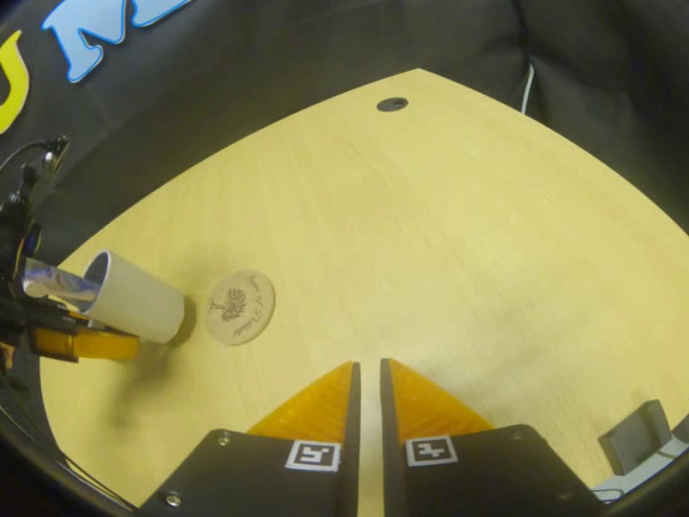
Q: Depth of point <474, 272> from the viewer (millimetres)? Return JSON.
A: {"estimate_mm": 256}
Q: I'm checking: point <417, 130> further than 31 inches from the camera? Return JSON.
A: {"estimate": false}
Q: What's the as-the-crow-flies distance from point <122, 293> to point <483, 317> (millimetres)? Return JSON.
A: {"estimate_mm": 317}
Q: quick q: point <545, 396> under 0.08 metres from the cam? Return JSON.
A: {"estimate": false}
